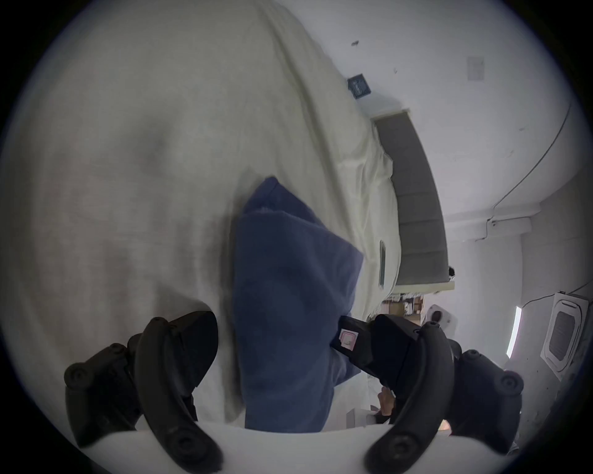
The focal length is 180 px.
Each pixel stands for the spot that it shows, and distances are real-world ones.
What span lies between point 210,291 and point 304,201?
0.139 meters

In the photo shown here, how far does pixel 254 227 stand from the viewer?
4.40 inches

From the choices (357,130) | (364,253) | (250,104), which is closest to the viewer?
(250,104)

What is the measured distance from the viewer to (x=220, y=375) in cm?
8.7

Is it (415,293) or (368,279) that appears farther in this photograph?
(415,293)

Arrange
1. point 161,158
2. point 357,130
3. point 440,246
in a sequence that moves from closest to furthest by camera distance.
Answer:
point 161,158, point 357,130, point 440,246

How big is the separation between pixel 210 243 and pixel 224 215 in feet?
0.072

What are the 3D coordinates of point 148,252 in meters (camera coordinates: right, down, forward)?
(-0.078, 0.008, 0.070)

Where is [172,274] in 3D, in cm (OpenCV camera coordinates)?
(-6.9, 2.0, 8.0)

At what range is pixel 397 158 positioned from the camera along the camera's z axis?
867 millimetres

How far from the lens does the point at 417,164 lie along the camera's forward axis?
2.623 feet

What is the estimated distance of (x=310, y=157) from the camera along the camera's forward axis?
0.217 metres

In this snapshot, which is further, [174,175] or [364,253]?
[364,253]

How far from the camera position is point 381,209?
0.595m

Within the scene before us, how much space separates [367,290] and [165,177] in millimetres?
398

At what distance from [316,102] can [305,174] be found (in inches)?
7.20

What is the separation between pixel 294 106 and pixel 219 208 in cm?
19.0

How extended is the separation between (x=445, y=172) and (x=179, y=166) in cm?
206.4

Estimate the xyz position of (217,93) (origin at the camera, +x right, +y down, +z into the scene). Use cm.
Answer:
(-6.6, -12.2, 10.4)

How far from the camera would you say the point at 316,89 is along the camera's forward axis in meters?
0.271

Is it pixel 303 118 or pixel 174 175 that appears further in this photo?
pixel 303 118

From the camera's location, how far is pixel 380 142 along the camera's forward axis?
0.935 metres

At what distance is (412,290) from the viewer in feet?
2.486
